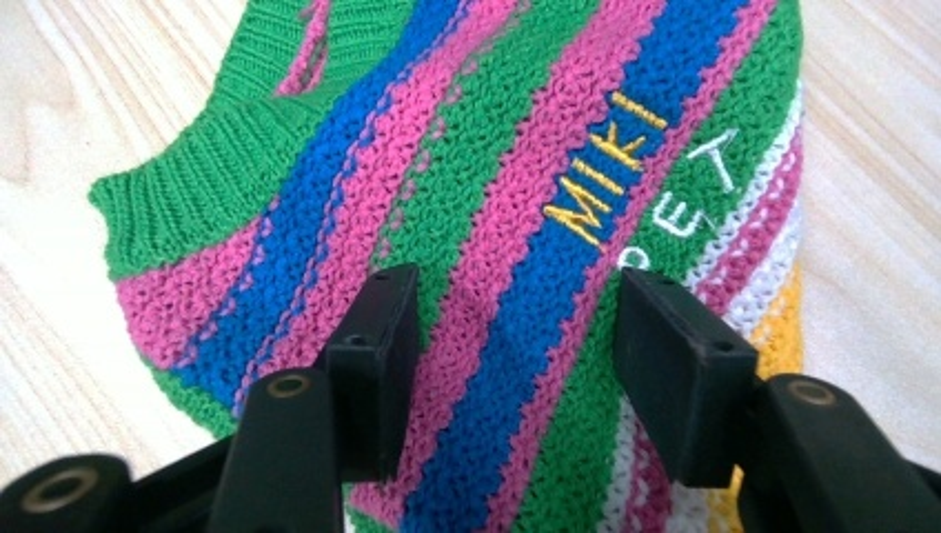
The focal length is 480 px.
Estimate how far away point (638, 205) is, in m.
0.099
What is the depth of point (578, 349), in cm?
8.7
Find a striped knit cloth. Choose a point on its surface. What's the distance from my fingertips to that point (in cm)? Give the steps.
Where the fingertips would meet: pixel (507, 303), depth ~ 11.2 cm
Striped knit cloth: pixel (527, 143), depth ~ 9.0 cm
Ahead = object depth - fingertip depth = 9.0 - 11.2 = -2.2 cm
Right of the fingertips ~ 0.2 cm
Down from the fingertips ~ -3.2 cm
Total distance = sqrt(ahead**2 + right**2 + down**2) = sqrt((-2.2)**2 + 0.2**2 + (-3.2)**2) = 3.9 cm
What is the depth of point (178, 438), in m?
0.113
